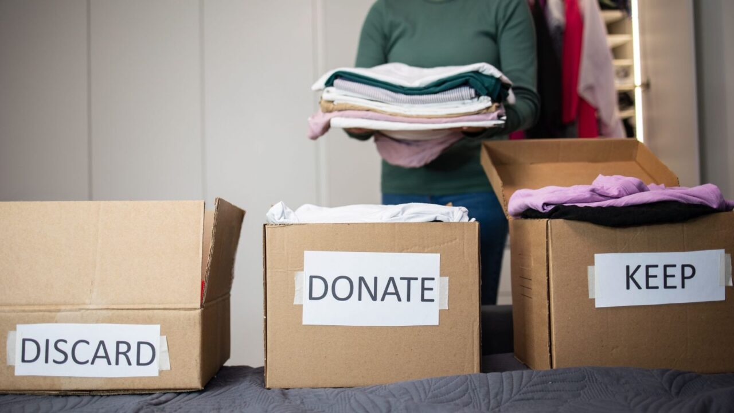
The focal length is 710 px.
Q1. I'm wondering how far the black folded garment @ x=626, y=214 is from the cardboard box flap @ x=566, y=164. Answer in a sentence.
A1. A straight line from the cardboard box flap @ x=566, y=164 to the black folded garment @ x=626, y=214 would be 0.39m long.

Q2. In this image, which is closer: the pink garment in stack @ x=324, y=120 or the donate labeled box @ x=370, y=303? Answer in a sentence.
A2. Of the pink garment in stack @ x=324, y=120 and the donate labeled box @ x=370, y=303, the camera is closer to the donate labeled box.

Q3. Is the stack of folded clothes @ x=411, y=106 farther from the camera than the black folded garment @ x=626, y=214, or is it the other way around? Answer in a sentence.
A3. Measured from the camera, the farther of the stack of folded clothes @ x=411, y=106 and the black folded garment @ x=626, y=214 is the stack of folded clothes.

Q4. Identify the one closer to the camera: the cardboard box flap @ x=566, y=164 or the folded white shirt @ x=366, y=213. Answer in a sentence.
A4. Out of the cardboard box flap @ x=566, y=164 and the folded white shirt @ x=366, y=213, closest to the camera is the folded white shirt.

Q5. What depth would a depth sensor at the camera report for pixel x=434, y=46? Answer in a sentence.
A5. Pixel x=434, y=46 is at a depth of 1.83m.

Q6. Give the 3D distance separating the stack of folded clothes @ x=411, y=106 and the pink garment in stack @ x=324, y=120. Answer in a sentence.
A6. The real-world distance between the stack of folded clothes @ x=411, y=106 and the pink garment in stack @ x=324, y=120 is approximately 0.20m.

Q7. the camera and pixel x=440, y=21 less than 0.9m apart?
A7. nope

